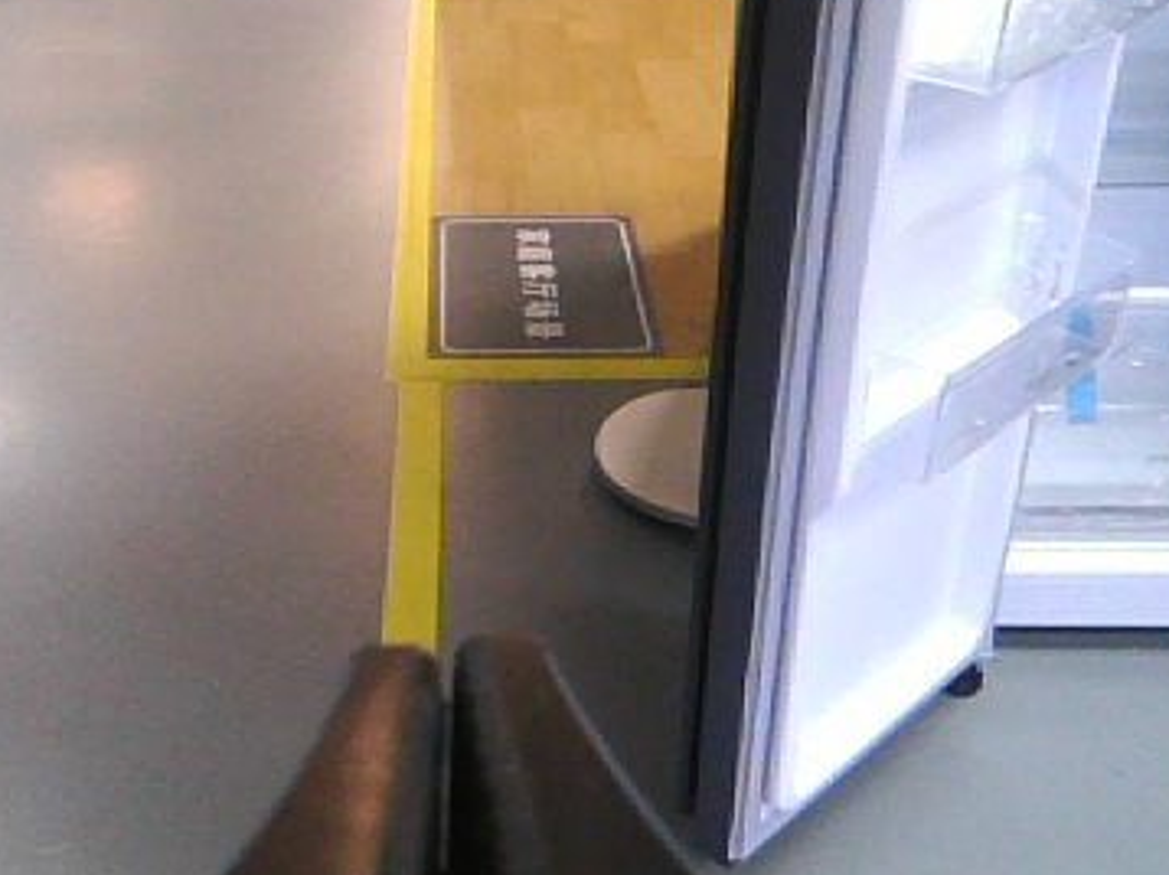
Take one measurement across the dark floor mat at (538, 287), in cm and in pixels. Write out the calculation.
True size: about 28.8 cm
Edges: (435, 287), (644, 287)
Size in the image = 644 - 435 = 209 px
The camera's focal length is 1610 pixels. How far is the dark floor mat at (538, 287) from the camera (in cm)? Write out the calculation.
Distance from the camera = focal length * true size / size in the image = 1610 * 28.8 / 209 = 221.9 cm
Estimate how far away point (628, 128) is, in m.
2.784
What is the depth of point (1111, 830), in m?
1.334
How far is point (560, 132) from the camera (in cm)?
276.8
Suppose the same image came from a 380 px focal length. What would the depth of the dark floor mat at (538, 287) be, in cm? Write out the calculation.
Distance from the camera = focal length * true size / size in the image = 380 * 28.8 / 209 = 52.4 cm
